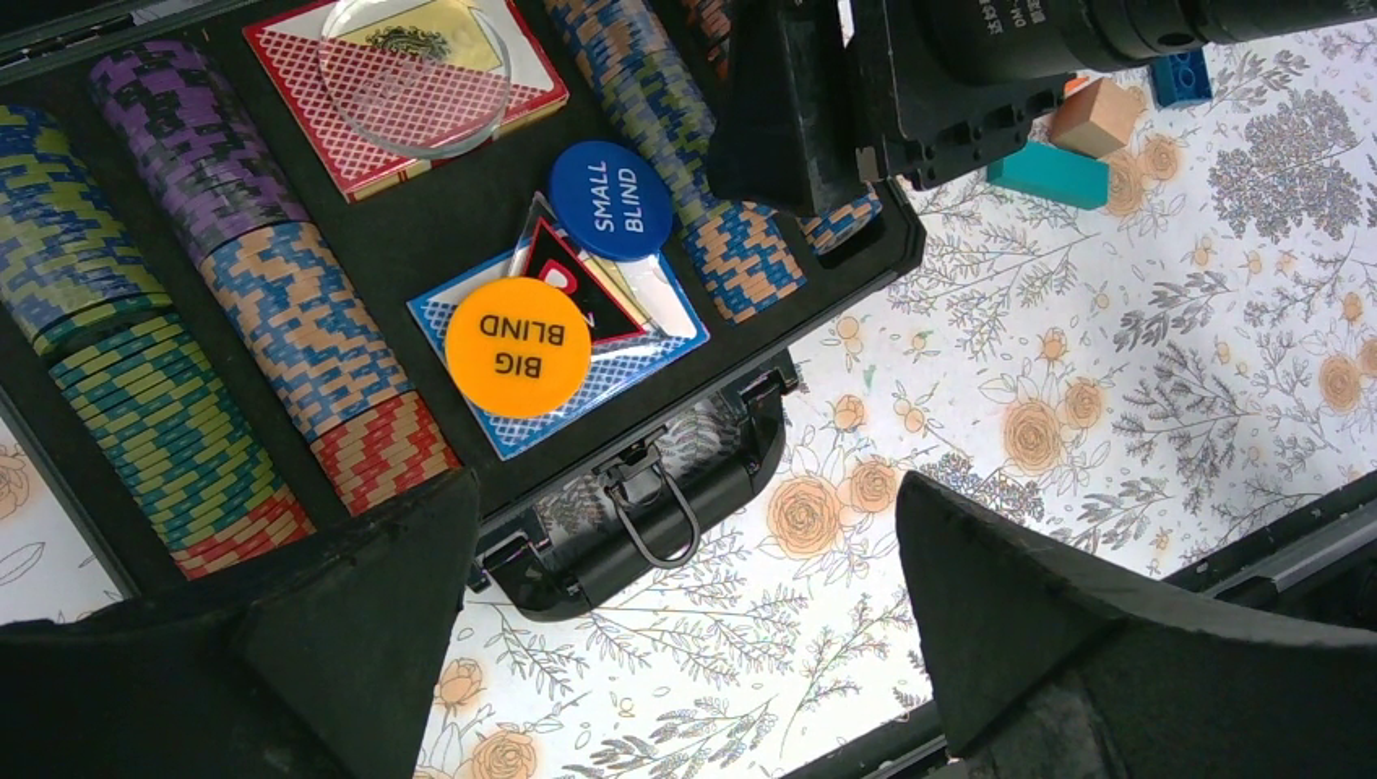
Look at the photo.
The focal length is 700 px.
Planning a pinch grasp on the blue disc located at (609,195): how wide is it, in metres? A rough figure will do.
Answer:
0.05 m.
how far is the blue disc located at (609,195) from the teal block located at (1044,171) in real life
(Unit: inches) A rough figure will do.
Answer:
11 in.
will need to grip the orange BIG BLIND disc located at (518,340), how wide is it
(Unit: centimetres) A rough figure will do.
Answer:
5 cm.
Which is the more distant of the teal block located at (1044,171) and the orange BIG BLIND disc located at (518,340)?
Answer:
The teal block.
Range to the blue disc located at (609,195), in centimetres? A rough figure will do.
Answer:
26 cm.
